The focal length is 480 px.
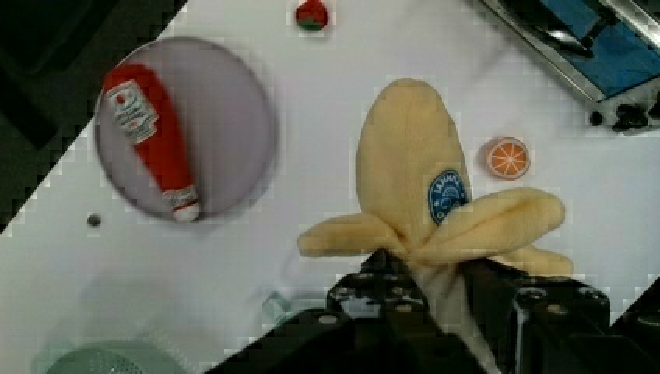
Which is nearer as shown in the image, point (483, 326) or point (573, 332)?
point (573, 332)

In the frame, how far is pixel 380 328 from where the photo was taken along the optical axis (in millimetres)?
106

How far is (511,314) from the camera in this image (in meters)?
0.132

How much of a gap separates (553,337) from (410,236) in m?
0.065

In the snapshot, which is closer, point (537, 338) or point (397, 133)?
point (537, 338)

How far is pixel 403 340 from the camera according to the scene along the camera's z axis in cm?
9.1

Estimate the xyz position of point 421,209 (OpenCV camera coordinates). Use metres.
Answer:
(0.029, 0.010, 0.170)

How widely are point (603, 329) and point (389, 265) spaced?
0.058 meters

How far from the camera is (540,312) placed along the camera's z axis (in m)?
0.117

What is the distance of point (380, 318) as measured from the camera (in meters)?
0.110

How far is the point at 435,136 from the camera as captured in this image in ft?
0.596

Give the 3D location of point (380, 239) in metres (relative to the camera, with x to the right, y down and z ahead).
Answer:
(0.015, 0.020, 0.166)

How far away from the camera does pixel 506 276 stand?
0.463 ft

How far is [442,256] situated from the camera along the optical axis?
15.8cm

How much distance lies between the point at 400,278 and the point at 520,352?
36mm

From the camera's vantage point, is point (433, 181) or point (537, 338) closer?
point (537, 338)

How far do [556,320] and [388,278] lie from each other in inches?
1.73

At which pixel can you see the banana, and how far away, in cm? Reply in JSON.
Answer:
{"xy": [411, 183], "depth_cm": 17.5}
